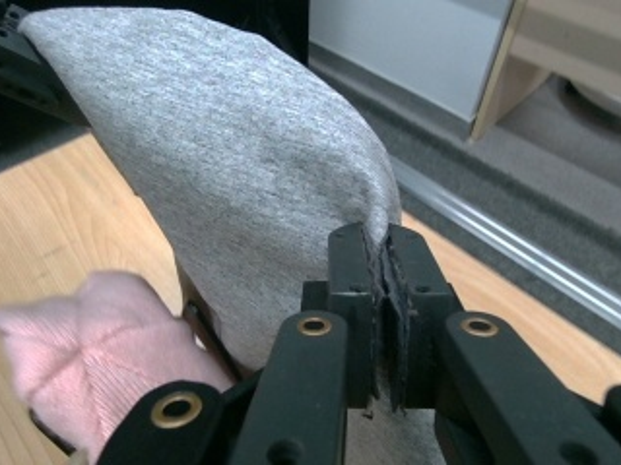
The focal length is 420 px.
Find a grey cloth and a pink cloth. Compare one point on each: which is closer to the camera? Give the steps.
Grey cloth: at (245, 150), depth ≈ 11.1 cm
Pink cloth: at (99, 343), depth ≈ 14.5 cm
Comparison: 11.1 < 14.5
Closer: grey cloth
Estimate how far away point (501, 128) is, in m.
1.496
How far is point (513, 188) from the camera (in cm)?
130.7
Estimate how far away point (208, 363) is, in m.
0.175
